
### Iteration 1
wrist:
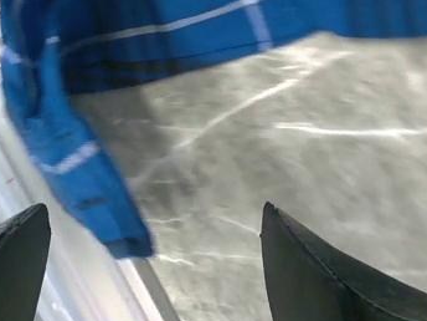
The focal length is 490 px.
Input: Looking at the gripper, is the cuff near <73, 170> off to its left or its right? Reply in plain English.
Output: Relative to the gripper, the cuff near <73, 170> is on the left.

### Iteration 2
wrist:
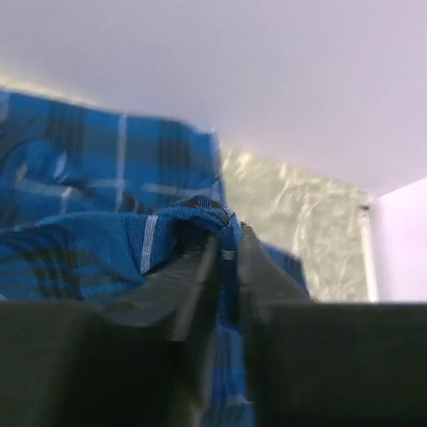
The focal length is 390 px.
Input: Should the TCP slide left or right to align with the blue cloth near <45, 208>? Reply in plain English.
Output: Compared with the jaws, the blue cloth near <45, 208> is off to the left.

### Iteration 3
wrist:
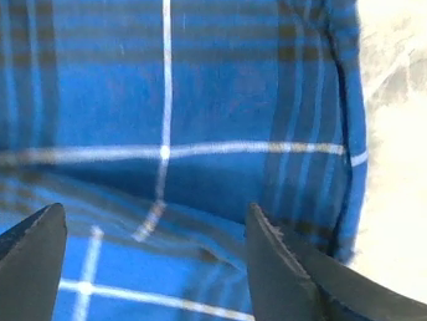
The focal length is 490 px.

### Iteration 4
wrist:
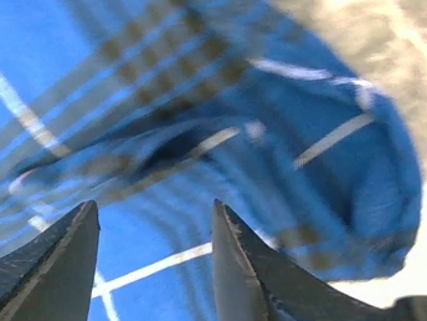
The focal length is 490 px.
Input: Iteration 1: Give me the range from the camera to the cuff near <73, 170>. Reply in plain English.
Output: The cuff near <73, 170> lies at roughly 171 mm from the camera.

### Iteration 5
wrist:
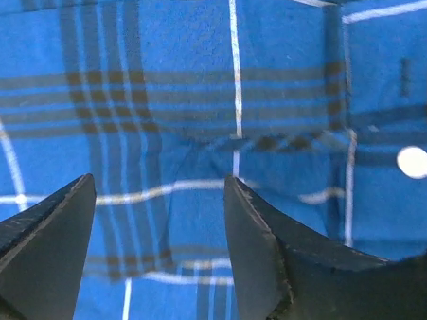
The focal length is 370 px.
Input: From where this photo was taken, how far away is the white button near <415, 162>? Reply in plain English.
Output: The scene depth at the white button near <415, 162> is 168 mm.

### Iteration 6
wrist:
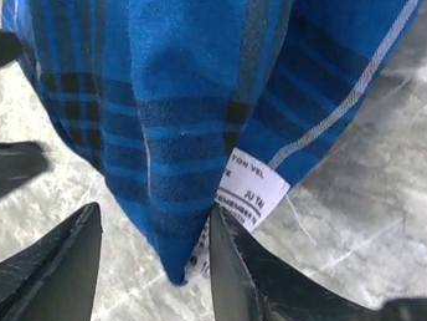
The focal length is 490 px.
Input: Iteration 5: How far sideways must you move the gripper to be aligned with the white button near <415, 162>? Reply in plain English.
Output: To line the gripper up with the white button near <415, 162>, it needs to move 117 mm to the right.
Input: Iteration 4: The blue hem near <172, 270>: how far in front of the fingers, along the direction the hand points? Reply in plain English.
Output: The blue hem near <172, 270> lies ahead of the gripper tips, along the gripper axis, by 8 mm.
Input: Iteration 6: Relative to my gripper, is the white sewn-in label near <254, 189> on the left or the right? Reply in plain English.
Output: In the photo, the white sewn-in label near <254, 189> is found to the right of the gripper.
